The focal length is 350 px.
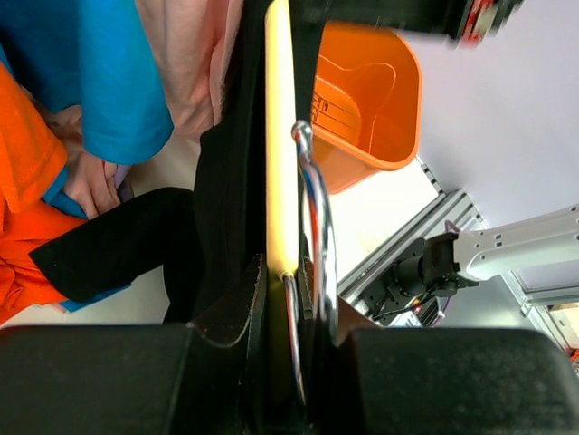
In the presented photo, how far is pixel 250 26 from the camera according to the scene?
16.1 centimetres

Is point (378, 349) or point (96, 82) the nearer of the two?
point (378, 349)

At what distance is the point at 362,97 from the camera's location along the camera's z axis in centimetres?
67.3

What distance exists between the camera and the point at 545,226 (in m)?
0.409

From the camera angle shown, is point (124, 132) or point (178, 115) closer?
point (124, 132)

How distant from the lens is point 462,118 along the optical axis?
2.401ft

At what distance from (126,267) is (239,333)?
0.365 m

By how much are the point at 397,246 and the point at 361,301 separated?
0.146 m

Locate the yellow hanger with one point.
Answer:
(280,136)

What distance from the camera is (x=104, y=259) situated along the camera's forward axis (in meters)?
0.375

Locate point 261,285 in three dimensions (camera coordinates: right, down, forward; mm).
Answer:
(-10, 21, 112)

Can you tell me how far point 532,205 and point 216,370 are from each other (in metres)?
0.846

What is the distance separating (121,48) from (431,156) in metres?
0.781

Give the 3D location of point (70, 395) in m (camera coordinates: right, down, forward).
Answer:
(-0.019, 0.015, 0.030)

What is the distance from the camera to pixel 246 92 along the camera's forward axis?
0.513 ft

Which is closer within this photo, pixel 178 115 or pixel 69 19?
pixel 69 19

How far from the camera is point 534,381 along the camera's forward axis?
0.102 feet

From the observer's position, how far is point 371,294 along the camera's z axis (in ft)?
1.938
